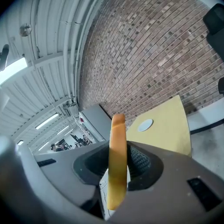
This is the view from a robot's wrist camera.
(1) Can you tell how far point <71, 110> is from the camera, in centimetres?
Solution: 398 cm
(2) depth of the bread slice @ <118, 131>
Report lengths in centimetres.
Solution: 11 cm
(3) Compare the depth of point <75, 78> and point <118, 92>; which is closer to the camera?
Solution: Point <118, 92>
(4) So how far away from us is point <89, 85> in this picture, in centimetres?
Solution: 185 cm
